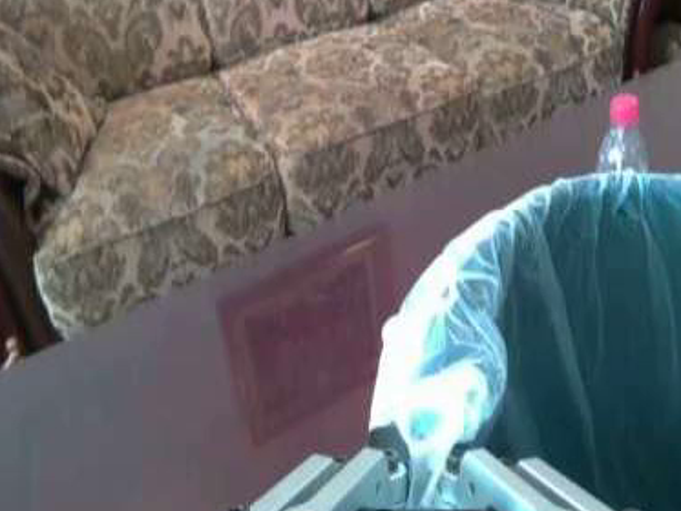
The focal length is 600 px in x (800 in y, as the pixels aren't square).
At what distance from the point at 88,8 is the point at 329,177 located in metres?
0.794

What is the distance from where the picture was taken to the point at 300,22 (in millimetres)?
1895

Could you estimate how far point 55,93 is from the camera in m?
1.443

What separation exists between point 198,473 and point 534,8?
5.143 feet

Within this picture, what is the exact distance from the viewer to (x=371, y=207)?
3.459ft

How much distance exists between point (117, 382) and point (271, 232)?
2.027 ft

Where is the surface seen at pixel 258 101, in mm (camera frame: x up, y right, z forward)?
(312, -217, 1618)

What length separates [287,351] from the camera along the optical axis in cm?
82.8

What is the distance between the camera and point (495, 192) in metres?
1.021

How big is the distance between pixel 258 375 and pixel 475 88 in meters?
0.988

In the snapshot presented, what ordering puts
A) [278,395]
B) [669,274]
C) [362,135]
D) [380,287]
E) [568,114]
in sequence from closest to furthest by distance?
[669,274], [278,395], [380,287], [568,114], [362,135]

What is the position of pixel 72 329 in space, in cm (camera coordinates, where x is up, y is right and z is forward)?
(-11.8, -56.9, 131.5)

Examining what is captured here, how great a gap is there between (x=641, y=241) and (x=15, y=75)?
1.391m

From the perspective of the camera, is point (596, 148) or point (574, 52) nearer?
point (596, 148)

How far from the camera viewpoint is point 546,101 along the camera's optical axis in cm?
161.4

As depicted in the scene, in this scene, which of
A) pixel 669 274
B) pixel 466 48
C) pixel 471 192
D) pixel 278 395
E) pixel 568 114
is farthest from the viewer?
pixel 466 48

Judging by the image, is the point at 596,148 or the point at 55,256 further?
the point at 55,256

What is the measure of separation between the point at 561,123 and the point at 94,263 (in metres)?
1.003

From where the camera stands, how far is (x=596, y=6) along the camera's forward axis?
5.765 feet

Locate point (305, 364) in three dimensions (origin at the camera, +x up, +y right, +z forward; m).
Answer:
(-0.108, -0.045, 0.805)

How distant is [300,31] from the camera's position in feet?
6.234

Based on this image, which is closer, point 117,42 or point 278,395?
point 278,395

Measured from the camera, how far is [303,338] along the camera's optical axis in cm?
84.3
